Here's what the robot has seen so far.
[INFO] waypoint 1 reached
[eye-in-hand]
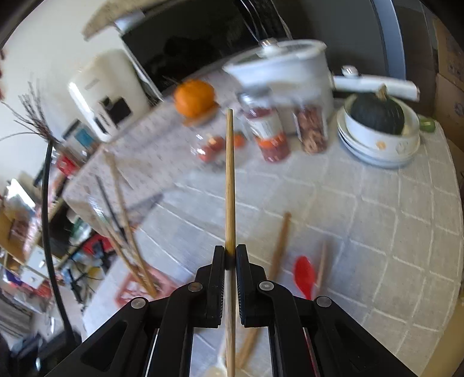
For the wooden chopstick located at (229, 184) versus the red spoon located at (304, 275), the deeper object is the red spoon.
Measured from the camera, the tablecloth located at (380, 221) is 0.197 m away.
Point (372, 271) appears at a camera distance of 0.164 m.
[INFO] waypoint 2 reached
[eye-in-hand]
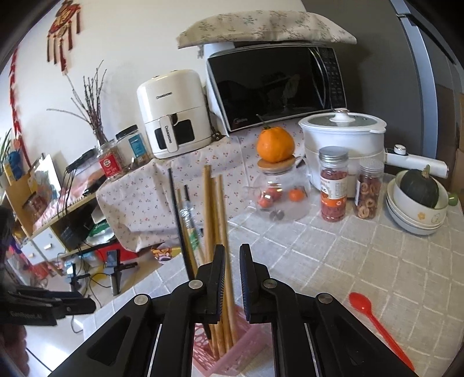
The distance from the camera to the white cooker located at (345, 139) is 0.290 m.
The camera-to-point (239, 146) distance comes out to 0.553 m.
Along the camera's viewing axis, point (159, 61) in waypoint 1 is 0.391 m out.
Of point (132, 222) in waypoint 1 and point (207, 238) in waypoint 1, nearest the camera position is point (207, 238) in waypoint 1.
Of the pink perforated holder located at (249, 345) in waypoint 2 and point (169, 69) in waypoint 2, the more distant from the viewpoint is point (169, 69) in waypoint 2.
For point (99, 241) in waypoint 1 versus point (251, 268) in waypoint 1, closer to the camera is point (251, 268) in waypoint 1.
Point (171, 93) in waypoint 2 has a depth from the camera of 0.459 m.
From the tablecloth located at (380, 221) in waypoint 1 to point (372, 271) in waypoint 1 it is 0.074 m.
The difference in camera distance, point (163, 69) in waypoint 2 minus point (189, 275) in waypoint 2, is 0.430 m.
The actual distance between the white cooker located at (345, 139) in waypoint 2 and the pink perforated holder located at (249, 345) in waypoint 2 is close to 0.376 m.
